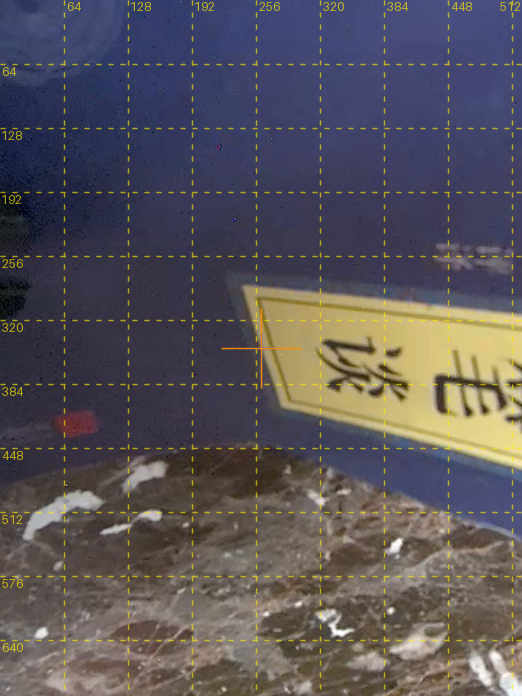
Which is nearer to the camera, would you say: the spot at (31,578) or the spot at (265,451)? spot at (265,451)
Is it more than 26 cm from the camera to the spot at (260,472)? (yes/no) no
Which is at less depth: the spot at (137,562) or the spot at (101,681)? spot at (137,562)
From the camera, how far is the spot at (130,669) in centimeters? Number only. 18.3
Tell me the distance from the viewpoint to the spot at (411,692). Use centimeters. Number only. 19.1
